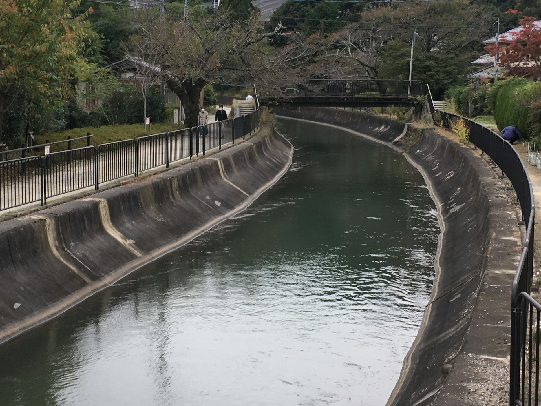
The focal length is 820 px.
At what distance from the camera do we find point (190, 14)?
197ft

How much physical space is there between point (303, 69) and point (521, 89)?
27.1 metres

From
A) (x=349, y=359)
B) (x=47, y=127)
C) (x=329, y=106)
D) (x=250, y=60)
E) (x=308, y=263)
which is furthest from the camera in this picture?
(x=329, y=106)

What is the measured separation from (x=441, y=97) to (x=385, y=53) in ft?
19.8

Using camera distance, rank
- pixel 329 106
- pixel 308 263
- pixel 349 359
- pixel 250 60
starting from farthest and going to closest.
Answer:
pixel 329 106 → pixel 250 60 → pixel 308 263 → pixel 349 359

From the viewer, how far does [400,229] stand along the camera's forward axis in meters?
23.3

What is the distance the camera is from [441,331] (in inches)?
514

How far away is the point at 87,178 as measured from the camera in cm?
1907

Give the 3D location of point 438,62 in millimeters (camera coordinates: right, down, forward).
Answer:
(12334, -10357, 60022)

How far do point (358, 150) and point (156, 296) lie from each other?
33006mm

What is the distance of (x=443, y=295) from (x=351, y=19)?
65.2 m

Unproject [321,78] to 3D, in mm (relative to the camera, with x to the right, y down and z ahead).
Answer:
(3851, -9493, 61899)

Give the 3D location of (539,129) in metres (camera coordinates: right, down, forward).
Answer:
(10.66, -2.95, 32.72)

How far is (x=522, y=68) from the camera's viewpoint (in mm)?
47051

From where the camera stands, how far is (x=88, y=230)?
55.5 feet

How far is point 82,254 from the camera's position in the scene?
16239mm

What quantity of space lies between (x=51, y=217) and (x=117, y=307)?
2.25 metres

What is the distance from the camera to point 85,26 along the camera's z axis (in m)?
33.4

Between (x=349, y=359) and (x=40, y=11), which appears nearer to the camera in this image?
(x=349, y=359)

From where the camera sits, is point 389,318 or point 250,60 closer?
point 389,318

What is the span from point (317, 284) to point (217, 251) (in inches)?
146

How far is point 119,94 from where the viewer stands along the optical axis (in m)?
36.1

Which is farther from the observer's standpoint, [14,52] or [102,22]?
[102,22]
